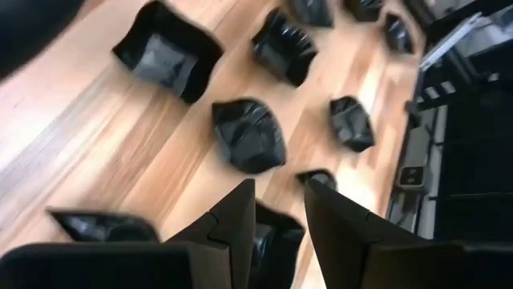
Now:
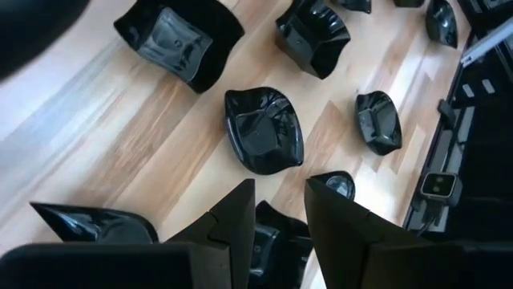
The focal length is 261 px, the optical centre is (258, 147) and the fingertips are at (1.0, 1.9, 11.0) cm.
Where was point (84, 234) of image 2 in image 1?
[93, 235]
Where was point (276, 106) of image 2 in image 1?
[257, 113]
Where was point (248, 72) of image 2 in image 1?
[230, 85]
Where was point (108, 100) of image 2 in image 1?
[107, 117]
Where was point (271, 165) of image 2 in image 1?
[257, 166]
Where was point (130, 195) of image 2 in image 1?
[132, 200]
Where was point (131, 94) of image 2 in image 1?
[127, 110]
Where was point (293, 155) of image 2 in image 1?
[277, 157]
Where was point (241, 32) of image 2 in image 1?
[221, 51]
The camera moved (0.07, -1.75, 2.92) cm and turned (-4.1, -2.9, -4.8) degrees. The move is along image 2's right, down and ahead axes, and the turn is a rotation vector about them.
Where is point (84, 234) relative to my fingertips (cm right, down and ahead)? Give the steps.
In image 1: (93, 235)
Lens distortion: small
With the camera's turn undone = (93, 235) rotated by (4.1, 2.9, 4.8) degrees = (108, 200)
Parallax in y = 200 - 234 = -34 px
Pixels from centre = 200 - 147 = 53 px
Depth = (focal length * move down - pixels from centre * move ahead) / parallax = (261 * (-1.75) - 53 * 2.92) / (-34) = (-456.75 - 154.76) / (-34) = -611.51 / (-34) = 18.0 cm
Right of the camera = (x - centre x) * depth / focal length = (84 - 258) * 18.0 / 261 = -12.0 cm
Down from the camera = (y - centre y) * depth / focal length = (234 - 147) * 18.0 / 261 = 6.0 cm
Offset = (right, down, depth) - fingertips = (-12.0, 6.0, 18.0) - (1.0, 1.9, 11.0) = (-13.0, 4.1, 7.0) cm
Would closing now pinch that exact spot? no
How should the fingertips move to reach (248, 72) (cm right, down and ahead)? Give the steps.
In image 1: (230, 85)
Lens distortion: small
With the camera's turn undone = (230, 85) rotated by (4.1, 2.9, 4.8) degrees = (249, 64)
Parallax in y = 64 - 72 = -8 px, too small to triangulate
Estimated depth: about 28.3 cm
Right of the camera = (x - centre x) * depth / focal length = (248 - 258) * 28.3 / 261 = -1.1 cm
Down from the camera = (y - centre y) * depth / focal length = (72 - 147) * 28.3 / 261 = -8.1 cm
Offset = (right, down, depth) - fingertips = (-1.1, -8.1, 28.3) - (1.0, 1.9, 11.0) = (-2.1, -10.0, 17.3) cm
Would closing now pinch that exact spot? no
